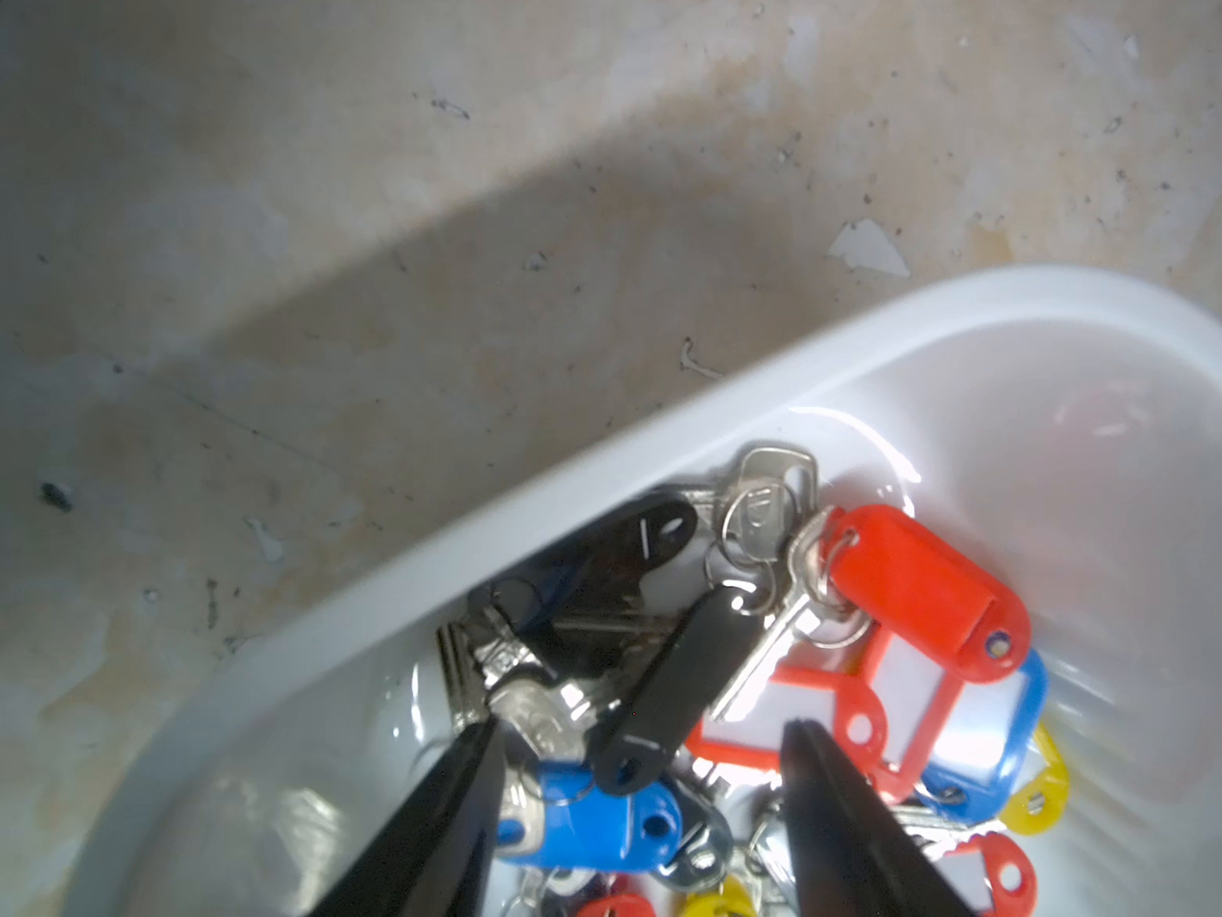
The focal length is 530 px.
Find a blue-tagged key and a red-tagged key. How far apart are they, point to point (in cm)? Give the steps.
Blue-tagged key: pixel (605, 833), depth: about 11.7 cm
Red-tagged key: pixel (913, 582), depth: about 11.6 cm
Gap in the image plane: about 8.6 cm
Depth gap = 11.7 - 11.6 = 0.1 cm
Straight-line distance = sqrt(gap in the image plane^2 + depth gap^2) = sqrt(8.6^2 + 0.1^2) = 8.6 cm
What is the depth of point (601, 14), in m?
0.106
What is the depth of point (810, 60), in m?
0.113
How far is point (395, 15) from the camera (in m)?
0.101
